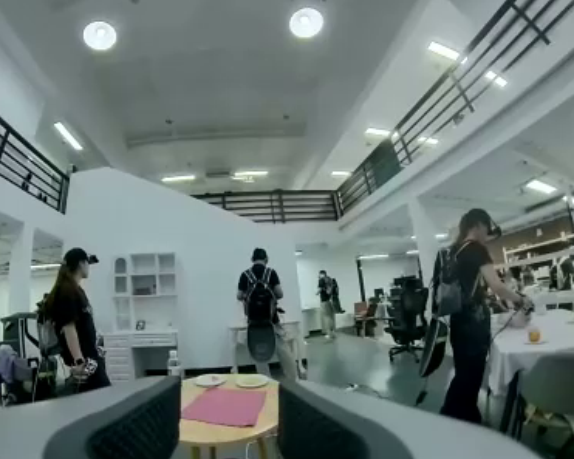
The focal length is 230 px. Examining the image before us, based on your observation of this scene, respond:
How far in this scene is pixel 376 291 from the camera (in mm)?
7492

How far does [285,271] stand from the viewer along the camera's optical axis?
12.424 feet

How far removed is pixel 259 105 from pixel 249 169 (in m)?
2.837

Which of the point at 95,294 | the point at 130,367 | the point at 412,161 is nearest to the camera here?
the point at 130,367

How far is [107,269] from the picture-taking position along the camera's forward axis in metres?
2.816

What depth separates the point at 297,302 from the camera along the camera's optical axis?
369.1 cm

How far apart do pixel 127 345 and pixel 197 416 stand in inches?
96.64

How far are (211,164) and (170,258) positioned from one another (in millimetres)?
5592

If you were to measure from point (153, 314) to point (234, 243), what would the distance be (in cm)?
167.9

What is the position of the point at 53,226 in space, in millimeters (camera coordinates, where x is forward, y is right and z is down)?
(2585, -3682, -192)

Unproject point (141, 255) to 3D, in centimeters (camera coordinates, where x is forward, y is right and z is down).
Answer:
(297.6, -212.7, 34.8)

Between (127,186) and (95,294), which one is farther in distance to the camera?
(127,186)

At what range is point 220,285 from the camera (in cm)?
335.4

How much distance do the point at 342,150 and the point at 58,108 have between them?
7.624 metres

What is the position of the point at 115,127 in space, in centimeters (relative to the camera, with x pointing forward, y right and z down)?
(517.0, -453.7, -304.2)

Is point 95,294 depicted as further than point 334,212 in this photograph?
No

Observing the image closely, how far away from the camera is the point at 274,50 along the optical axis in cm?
454.5

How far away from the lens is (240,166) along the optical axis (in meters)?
8.356

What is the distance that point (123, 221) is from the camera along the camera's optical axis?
313.9cm

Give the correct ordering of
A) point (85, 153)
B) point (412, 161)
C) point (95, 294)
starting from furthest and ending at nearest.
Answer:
1. point (85, 153)
2. point (412, 161)
3. point (95, 294)

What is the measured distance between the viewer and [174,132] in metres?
6.213

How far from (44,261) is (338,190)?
7781mm

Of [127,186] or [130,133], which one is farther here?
[130,133]
